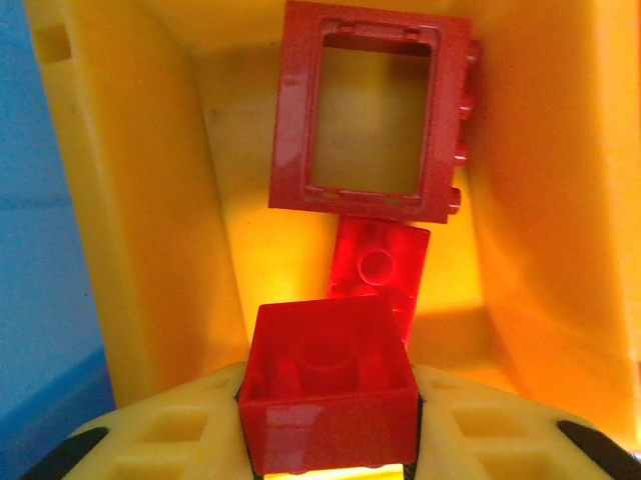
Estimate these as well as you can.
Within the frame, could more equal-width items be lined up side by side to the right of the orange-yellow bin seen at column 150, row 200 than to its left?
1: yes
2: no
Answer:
1
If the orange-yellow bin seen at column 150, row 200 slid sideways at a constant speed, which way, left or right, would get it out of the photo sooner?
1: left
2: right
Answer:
1
